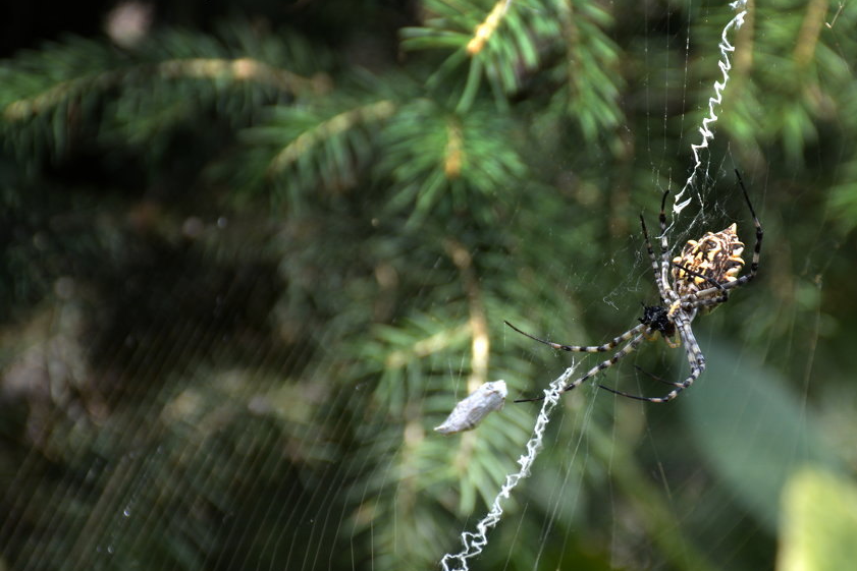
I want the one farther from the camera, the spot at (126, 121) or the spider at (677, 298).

the spider at (677, 298)

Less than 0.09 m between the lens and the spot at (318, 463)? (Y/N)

N

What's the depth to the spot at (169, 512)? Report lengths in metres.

0.169 m

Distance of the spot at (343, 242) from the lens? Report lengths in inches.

6.8 in

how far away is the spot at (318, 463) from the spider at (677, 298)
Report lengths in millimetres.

69 mm

